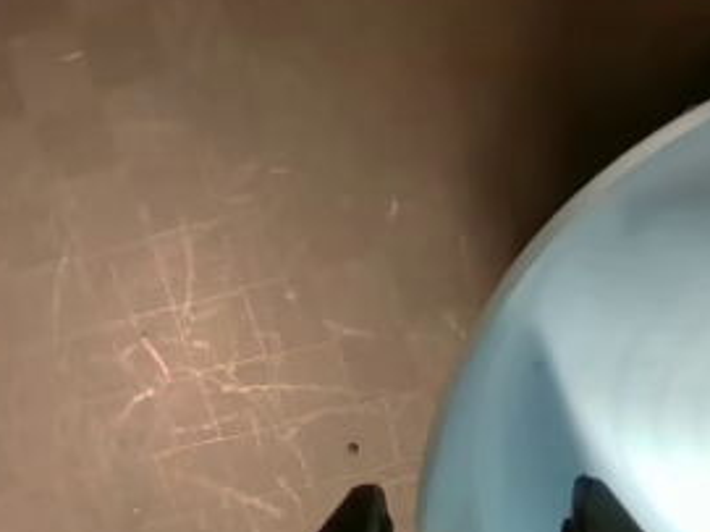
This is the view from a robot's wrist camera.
How far apart, point to point, are the surface at (239, 499) and the surface at (51, 473) (m)? ~0.034 m
camera to the surface at (134, 522) distance pls
Measure in m. ~0.160 m
Estimate depth: the surface at (347, 137). Measure in m. ~0.140 m
I want to know how far the surface at (51, 473) is from the camera. Measure in m. ~0.160 m
What's the depth to the surface at (239, 499) (m)? ~0.156 m
How distant is the surface at (226, 294) from the surface at (305, 174) (m)? ~0.025 m
How far is the surface at (347, 137) to the surface at (200, 522) (m)? ~0.074 m
At what distance from the camera does the surface at (305, 174) appear (m)? ~0.142 m
